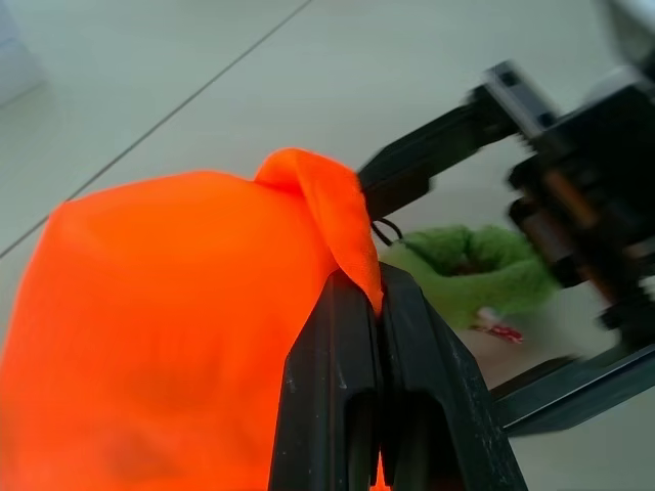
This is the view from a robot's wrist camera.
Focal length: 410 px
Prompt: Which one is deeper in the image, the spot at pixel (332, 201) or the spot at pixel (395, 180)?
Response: The spot at pixel (395, 180).

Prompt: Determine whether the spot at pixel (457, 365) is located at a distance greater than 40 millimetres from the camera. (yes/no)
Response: Yes.

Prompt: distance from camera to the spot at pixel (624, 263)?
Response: About 111 millimetres.

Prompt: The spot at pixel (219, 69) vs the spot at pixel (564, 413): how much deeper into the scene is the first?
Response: About 237 millimetres.

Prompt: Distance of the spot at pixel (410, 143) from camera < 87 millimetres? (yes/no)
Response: No.

